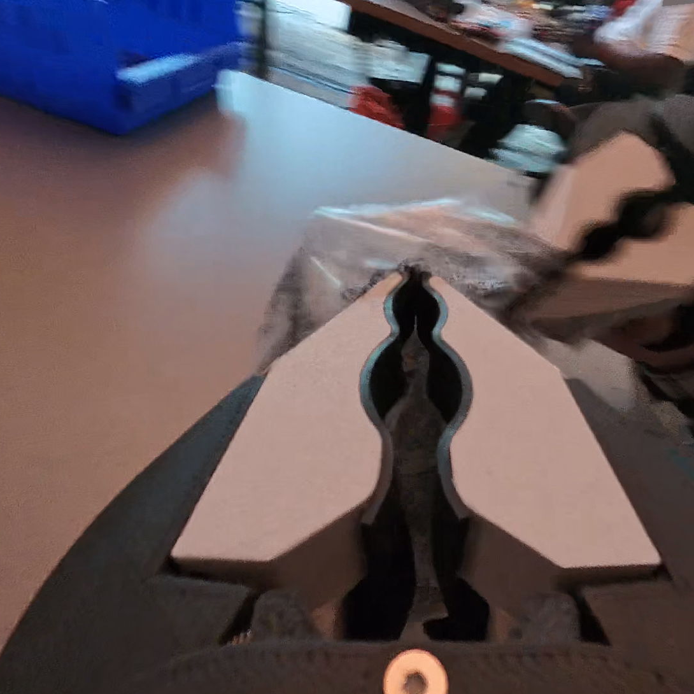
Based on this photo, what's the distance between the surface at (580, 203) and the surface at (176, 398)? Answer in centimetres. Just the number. 21.0
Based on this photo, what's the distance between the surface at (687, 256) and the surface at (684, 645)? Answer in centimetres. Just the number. 14.4
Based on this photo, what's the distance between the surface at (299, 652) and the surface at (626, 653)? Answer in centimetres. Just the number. 3.5
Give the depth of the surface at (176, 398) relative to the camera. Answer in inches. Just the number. 10.8
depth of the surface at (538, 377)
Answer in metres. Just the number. 0.090
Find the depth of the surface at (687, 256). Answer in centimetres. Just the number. 15.5
